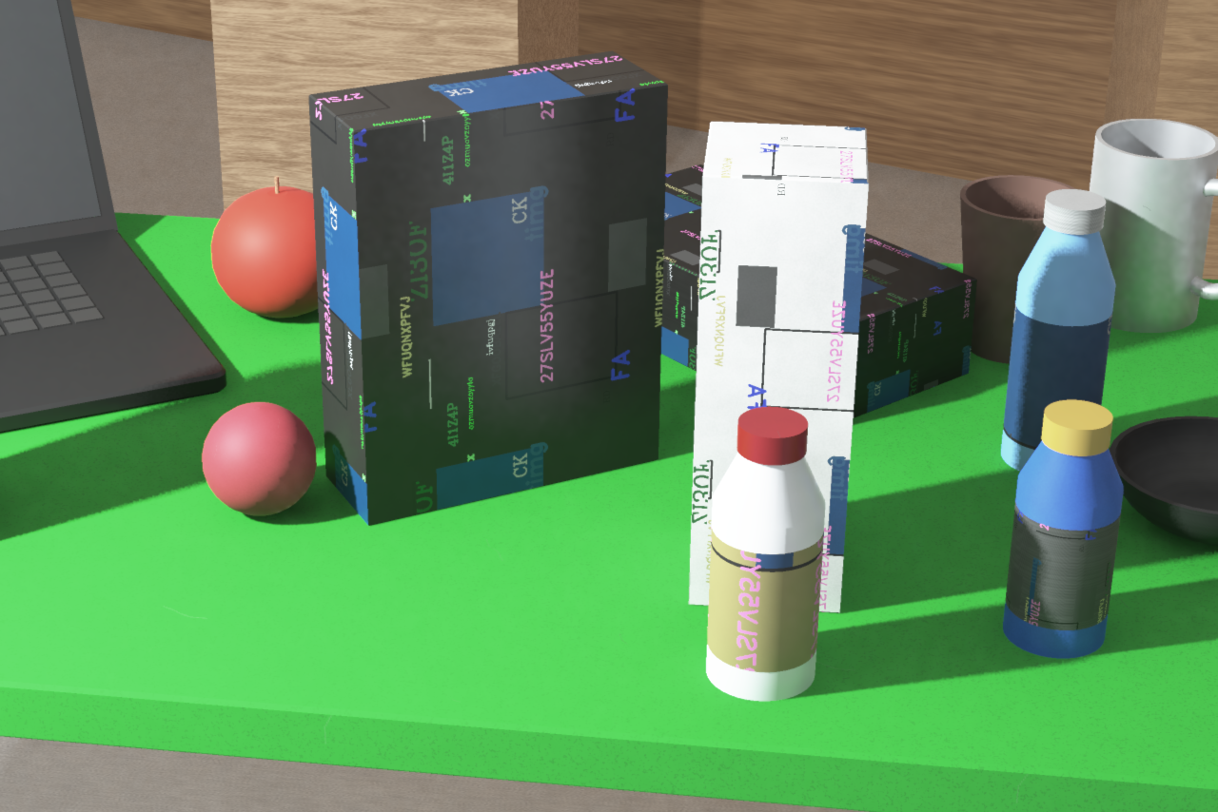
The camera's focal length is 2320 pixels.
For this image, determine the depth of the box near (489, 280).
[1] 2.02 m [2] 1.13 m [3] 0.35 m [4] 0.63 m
2
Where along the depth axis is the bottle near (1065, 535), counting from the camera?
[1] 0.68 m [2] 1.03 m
2
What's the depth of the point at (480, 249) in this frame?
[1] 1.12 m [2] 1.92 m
1
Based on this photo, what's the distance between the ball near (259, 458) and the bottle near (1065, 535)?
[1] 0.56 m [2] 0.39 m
2
